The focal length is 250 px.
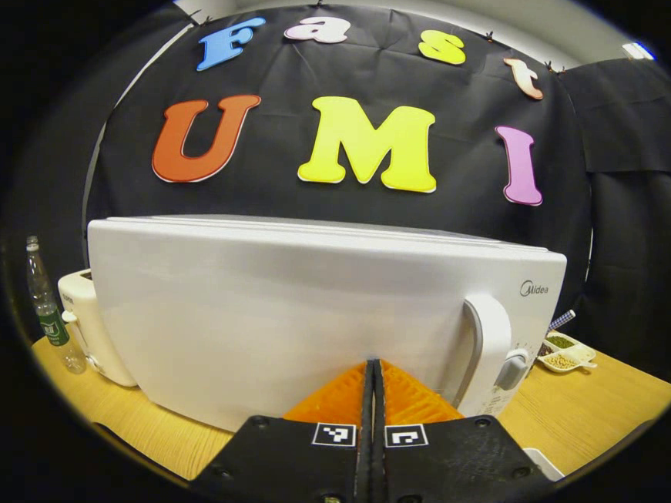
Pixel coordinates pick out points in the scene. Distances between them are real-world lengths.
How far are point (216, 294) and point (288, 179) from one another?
48.3 centimetres

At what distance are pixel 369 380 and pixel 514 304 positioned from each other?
4.08 inches

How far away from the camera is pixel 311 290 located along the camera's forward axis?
121 mm

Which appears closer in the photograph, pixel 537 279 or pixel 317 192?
pixel 537 279

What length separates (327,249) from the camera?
0.118m

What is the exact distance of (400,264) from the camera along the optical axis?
0.118m

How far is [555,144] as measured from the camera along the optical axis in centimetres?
51.9

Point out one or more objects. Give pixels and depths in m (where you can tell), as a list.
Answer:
- plastic bottle (47, 313)
- small divided dish (563, 353): 0.267 m
- white toaster (82, 332)

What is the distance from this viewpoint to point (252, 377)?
0.131 meters

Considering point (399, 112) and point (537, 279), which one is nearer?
point (537, 279)

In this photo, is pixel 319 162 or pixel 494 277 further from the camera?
pixel 319 162

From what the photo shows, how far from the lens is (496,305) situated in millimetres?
112

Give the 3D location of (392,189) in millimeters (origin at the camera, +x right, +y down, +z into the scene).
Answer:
(135, -171, 569)

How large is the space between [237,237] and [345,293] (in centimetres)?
6.3

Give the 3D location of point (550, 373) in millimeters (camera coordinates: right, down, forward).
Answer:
(338, 235, 238)

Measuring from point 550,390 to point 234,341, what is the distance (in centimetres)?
40.6

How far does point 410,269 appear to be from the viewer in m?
0.119

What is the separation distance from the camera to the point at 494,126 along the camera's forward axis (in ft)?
1.761
